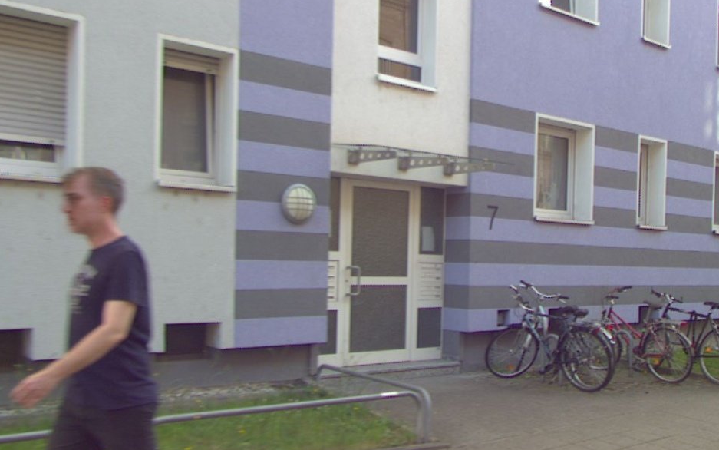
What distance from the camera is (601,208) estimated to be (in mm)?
10850

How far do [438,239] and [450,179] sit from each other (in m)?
0.83

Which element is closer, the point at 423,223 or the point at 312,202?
the point at 312,202

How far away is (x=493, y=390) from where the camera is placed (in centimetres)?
796

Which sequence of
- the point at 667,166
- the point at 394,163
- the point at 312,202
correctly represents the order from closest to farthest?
the point at 312,202 → the point at 394,163 → the point at 667,166

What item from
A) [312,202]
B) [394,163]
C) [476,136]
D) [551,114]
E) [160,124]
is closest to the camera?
[160,124]

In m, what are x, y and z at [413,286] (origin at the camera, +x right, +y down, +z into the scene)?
(0.69, 0.74, 9.36)

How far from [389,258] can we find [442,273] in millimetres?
912

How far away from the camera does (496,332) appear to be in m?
9.36

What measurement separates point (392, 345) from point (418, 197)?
5.88 feet

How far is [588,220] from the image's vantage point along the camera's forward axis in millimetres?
10680

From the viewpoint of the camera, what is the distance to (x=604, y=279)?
10.9 metres

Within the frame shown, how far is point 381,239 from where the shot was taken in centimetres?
910

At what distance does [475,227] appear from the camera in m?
9.41

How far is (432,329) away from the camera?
9.71 metres

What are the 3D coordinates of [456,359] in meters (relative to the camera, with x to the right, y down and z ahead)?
(1.22, 1.61, 9.40)

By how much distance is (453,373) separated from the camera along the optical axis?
9.12m

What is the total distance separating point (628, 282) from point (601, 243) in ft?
3.56

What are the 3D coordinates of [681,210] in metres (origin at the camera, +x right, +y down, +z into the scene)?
(5.24, -0.23, 12.12)

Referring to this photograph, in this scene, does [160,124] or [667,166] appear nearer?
[160,124]

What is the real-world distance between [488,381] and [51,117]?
17.0 feet

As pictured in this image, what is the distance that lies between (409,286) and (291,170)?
7.67 feet

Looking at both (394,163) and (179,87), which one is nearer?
(179,87)
